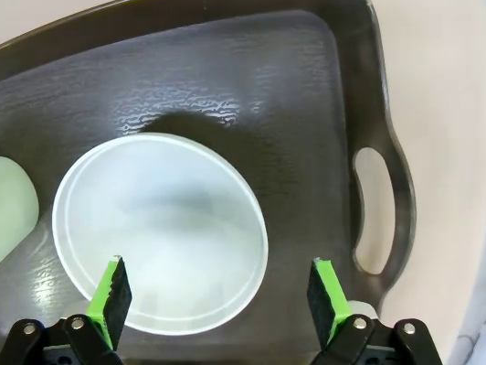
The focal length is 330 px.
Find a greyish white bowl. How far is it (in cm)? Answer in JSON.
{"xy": [160, 232], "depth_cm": 21.3}
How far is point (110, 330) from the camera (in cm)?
10.7
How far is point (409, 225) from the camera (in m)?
0.16
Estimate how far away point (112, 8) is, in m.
0.16
